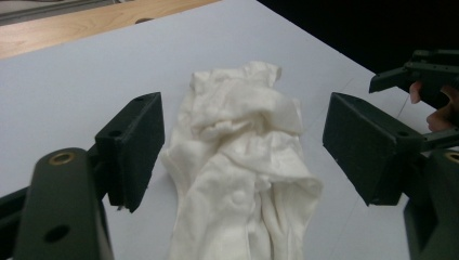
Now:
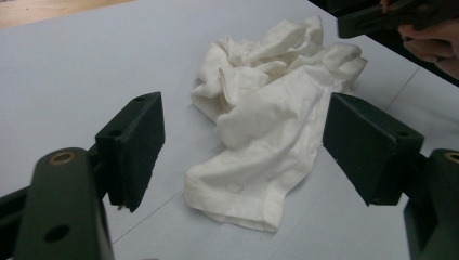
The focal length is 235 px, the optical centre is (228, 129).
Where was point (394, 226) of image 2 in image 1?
out of view
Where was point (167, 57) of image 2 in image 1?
hidden
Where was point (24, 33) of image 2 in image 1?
out of view
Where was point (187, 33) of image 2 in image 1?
[167, 69]
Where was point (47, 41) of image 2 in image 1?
out of view
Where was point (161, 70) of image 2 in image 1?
hidden
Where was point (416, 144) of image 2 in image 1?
on the gripper
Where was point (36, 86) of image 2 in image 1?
out of view
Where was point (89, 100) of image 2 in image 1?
hidden
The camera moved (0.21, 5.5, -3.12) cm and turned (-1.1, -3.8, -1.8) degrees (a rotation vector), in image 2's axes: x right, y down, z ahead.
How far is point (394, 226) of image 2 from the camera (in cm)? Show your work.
Match in image 1: out of view, so can't triangulate
Depth by eye ≈ 22.9 cm
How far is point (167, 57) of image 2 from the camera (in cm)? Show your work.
Match in image 1: hidden, so can't triangulate
Depth by eye ≈ 30.8 cm
